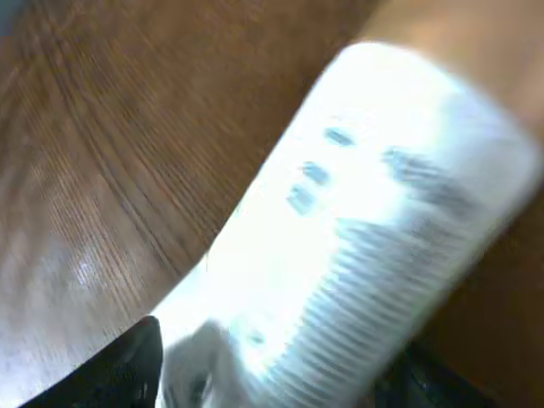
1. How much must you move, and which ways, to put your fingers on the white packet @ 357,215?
Right: 0.02 m, up: 0.04 m and back: 0.01 m
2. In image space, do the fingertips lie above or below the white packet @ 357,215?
Below
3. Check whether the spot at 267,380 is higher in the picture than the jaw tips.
No
